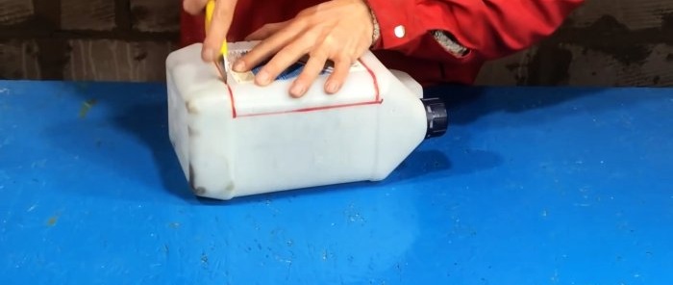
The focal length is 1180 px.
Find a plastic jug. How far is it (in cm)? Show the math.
Position in the image: (291, 126)
Endpoints: (168, 124), (445, 126)
Size in pixels = sqrt((445 - 168)**2 + (126 - 124)**2) = 277 px
Real size ~ 30.0 cm
Depth = focal length * real size / size in pixels = 1180 * 30.0 / 277 = 127.8 cm
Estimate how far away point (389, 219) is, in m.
1.287
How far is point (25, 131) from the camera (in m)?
1.427
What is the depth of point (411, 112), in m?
1.322
